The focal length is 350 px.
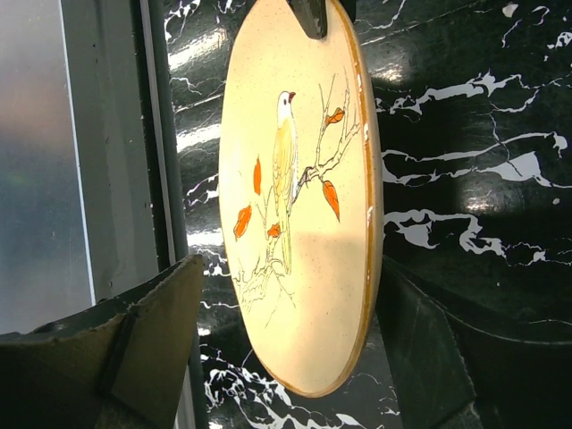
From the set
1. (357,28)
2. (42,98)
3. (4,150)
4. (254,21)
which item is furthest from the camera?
(4,150)

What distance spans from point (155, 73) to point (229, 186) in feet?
0.48

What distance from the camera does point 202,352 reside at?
0.31 m

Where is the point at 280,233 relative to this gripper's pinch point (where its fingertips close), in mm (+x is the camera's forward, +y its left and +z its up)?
(65, 4, 10)

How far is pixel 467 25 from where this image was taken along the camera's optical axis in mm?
185

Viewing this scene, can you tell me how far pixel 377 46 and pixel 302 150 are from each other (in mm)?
90

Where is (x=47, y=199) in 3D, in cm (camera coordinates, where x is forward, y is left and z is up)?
(44.9, 31.3, 2.4)

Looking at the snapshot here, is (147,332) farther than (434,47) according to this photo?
No

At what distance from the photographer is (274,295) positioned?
0.22 meters

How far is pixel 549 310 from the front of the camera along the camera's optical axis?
174 millimetres

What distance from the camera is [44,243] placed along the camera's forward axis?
46.3 centimetres

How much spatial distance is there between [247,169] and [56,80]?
1.078ft

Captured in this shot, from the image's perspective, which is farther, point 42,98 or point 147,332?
point 42,98

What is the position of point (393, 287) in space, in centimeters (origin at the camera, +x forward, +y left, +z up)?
(11.8, -3.5, -2.3)

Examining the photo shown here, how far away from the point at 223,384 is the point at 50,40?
445 millimetres

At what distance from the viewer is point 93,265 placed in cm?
39.7

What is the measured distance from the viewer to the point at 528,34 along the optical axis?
0.562 feet

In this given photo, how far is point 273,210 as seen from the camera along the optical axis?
0.22 m

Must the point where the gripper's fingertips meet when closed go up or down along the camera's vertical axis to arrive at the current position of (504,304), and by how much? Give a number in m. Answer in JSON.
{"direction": "down", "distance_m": 0.026}

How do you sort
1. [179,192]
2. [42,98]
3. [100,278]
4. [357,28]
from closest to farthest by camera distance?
[357,28], [179,192], [100,278], [42,98]

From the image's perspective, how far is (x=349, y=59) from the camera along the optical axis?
11.4cm

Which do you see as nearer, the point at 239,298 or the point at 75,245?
the point at 239,298

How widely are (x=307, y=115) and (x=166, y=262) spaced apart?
9.01 inches

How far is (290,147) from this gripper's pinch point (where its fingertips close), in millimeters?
73

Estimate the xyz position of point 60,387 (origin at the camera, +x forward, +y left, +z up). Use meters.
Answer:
(0.058, 0.039, -0.028)

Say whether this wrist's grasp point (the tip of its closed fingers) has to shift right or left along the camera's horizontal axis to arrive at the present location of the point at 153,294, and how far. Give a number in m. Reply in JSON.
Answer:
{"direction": "left", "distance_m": 0.037}

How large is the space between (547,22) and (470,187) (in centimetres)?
8.5
